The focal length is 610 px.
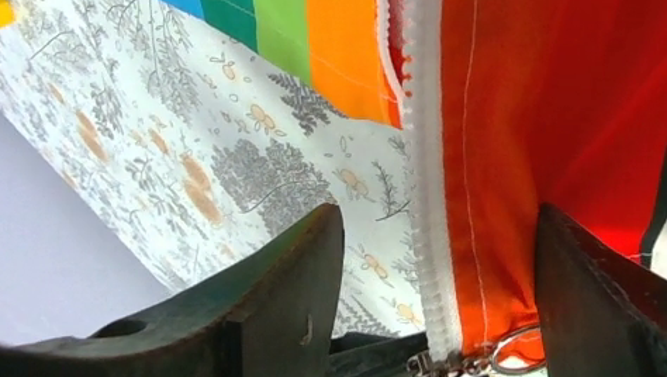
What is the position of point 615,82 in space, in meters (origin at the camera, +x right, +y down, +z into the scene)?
(0.059, -0.022, 0.119)

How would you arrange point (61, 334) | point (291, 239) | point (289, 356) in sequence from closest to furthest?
point (289, 356), point (291, 239), point (61, 334)

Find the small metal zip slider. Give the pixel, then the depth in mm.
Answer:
(445,366), 143 mm

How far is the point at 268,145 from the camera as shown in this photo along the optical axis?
0.325m

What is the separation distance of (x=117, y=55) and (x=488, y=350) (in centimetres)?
33.2

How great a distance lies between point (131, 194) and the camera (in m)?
0.619

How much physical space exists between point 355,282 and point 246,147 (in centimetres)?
9.8

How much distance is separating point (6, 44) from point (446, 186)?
0.575 meters

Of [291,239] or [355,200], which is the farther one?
[355,200]

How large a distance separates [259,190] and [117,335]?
298 millimetres

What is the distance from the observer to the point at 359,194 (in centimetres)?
28.7

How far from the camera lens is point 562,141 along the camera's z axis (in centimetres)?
12.5

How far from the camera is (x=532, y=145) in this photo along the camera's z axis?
12.1 centimetres

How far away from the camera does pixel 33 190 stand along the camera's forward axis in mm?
911

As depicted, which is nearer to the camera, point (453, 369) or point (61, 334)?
point (453, 369)

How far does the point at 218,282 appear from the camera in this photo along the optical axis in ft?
0.330

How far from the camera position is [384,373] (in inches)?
6.00

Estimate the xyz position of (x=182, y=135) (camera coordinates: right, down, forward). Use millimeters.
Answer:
(-94, -34, 407)
